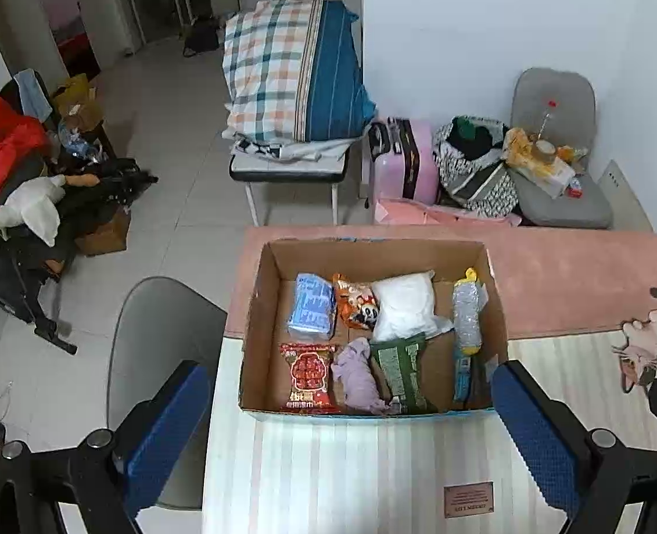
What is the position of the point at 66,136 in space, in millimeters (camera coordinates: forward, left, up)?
(1496, 1480, 713)

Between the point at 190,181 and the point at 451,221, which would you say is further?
the point at 190,181

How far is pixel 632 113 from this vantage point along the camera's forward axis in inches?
32.63

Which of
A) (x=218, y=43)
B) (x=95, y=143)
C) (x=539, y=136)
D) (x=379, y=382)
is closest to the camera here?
(x=379, y=382)

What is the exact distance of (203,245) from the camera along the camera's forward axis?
1.601 metres

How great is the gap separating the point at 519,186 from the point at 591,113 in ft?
1.584

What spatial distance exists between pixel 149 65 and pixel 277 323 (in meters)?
3.830

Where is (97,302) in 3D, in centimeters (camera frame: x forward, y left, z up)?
(147.0, 113.1, -17.7)

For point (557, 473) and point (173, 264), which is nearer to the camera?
point (557, 473)

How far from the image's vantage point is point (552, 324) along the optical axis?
0.531 meters

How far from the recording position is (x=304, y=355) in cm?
49.9

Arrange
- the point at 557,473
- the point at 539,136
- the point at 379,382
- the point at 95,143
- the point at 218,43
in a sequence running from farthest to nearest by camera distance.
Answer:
1. the point at 218,43
2. the point at 95,143
3. the point at 539,136
4. the point at 379,382
5. the point at 557,473

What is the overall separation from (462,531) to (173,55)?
420.6 cm

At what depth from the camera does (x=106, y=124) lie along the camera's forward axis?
2416mm

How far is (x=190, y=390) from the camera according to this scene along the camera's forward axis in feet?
0.326

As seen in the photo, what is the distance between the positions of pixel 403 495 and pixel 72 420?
1475mm

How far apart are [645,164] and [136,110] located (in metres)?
3.302

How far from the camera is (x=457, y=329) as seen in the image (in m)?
0.481

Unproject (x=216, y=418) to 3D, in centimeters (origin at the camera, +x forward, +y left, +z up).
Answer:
(48.8, 17.2, -22.9)

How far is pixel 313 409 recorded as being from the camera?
460mm

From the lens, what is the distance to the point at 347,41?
43.33 inches

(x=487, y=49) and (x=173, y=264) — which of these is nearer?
(x=487, y=49)

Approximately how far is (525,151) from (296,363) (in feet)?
3.651
